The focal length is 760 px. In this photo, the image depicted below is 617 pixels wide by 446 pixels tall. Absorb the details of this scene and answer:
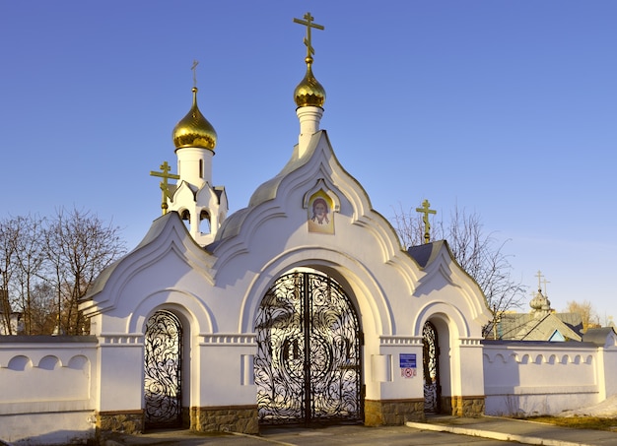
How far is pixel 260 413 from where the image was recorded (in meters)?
14.8

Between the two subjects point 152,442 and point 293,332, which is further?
point 293,332

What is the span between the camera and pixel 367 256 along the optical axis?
1515 cm

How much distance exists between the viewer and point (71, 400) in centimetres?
1235

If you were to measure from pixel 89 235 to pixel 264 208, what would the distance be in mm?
13871

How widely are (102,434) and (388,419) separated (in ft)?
18.1

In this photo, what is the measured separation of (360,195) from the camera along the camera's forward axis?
49.9 ft

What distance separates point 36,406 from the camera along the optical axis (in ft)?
39.5

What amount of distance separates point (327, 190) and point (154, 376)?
4779 mm

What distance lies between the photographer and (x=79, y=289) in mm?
25281

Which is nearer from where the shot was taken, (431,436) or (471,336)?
(431,436)

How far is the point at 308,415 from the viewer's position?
14.6 meters

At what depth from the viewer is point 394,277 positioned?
15445 mm

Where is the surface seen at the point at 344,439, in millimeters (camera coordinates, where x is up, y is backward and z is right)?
(-3610, -12641, 599)

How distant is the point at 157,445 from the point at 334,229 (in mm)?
5442

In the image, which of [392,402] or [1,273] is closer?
[392,402]

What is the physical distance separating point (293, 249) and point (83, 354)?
4210 millimetres

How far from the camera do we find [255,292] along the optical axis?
1390 centimetres

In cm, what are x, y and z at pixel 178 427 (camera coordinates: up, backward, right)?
(-365, -1351, -231)

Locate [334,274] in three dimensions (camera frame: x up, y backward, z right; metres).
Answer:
(-1.02, -15.16, 0.52)

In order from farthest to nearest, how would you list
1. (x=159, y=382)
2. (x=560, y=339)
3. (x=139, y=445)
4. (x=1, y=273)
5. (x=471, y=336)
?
(x=560, y=339)
(x=1, y=273)
(x=471, y=336)
(x=159, y=382)
(x=139, y=445)

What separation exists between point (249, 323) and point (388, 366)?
308 cm

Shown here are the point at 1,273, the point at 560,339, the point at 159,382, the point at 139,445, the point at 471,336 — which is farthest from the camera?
the point at 560,339
